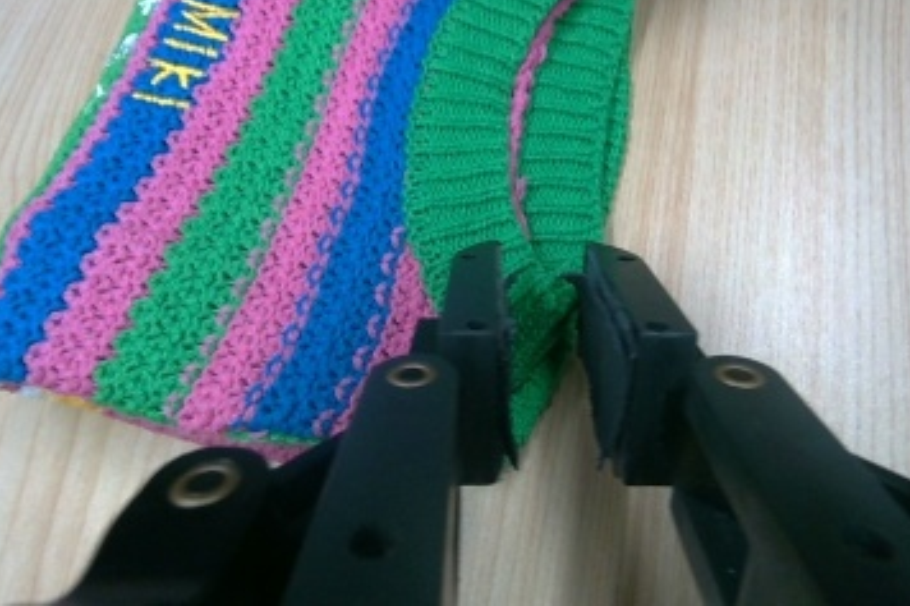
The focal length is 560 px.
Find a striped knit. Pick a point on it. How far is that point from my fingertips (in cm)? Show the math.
Where the fingertips would meet: pixel (550, 309), depth ≈ 11.2 cm
Striped knit: pixel (215, 223), depth ≈ 11.7 cm
Forward = object depth − fingertip depth = 11.7 − 11.2 = 0.5 cm
Right of the fingertips ≈ -7.0 cm
Down from the fingertips ≈ -1.8 cm
Total distance = √(forward² + right² + down²) = √(0.5² + (-7.0)² + (-1.8)²) = 7.2 cm
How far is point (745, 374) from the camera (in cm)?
7.2
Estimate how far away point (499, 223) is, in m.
0.107
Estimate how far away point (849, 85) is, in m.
0.127
